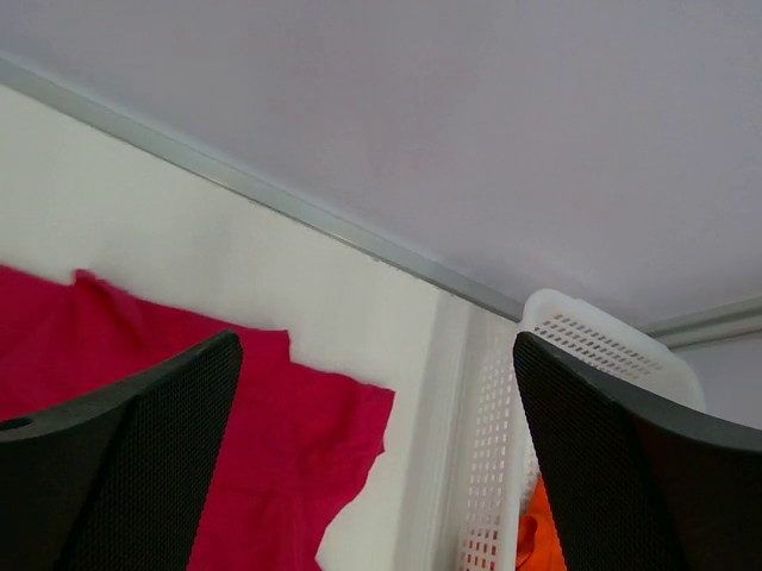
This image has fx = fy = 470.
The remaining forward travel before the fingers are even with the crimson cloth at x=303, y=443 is 55 mm.
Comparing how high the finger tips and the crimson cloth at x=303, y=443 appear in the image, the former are higher.
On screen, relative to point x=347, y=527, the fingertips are higher.
